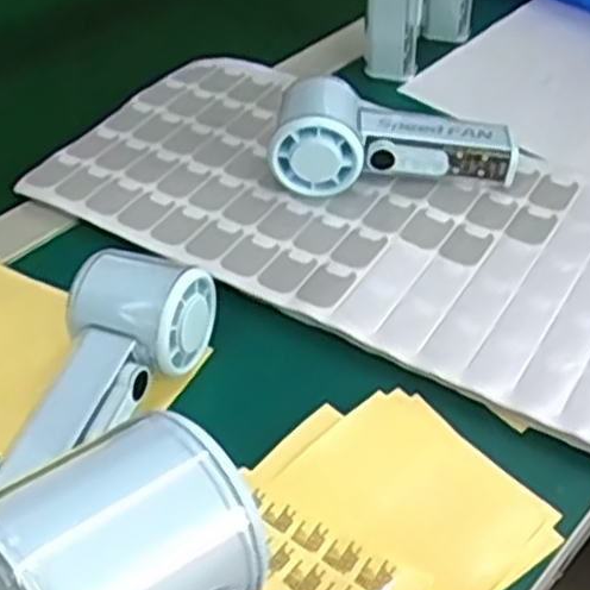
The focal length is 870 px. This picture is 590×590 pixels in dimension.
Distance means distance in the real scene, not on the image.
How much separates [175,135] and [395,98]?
0.564ft

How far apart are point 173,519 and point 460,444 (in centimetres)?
24.5

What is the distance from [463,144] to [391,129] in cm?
4.6

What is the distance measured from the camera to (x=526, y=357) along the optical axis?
17.62 inches

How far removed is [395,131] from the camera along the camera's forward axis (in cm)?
54.0

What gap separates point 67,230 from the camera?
0.55 metres

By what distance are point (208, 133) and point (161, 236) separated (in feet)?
0.36

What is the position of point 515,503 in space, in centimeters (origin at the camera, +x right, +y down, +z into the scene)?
(10.3, 9.7, 40.2)

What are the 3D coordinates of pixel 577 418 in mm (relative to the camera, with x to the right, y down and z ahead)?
(137, 60, 418)

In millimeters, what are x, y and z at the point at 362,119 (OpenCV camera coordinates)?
(42, -111, 546)

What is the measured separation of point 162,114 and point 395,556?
1.237 ft

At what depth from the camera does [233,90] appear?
652mm

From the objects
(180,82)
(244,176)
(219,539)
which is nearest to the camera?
(219,539)

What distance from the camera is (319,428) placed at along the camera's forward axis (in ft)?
1.43

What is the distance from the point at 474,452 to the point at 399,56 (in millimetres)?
354

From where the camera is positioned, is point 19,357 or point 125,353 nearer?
point 125,353

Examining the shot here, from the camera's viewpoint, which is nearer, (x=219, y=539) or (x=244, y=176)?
(x=219, y=539)

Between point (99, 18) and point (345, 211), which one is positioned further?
point (99, 18)

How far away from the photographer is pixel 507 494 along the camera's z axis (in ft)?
1.33

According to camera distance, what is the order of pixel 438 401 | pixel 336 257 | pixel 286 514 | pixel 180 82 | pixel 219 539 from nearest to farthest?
pixel 219 539
pixel 286 514
pixel 438 401
pixel 336 257
pixel 180 82

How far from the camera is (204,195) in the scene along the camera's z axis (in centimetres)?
56.0

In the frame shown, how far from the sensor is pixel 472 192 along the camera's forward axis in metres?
0.55

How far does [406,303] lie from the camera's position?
1.570ft
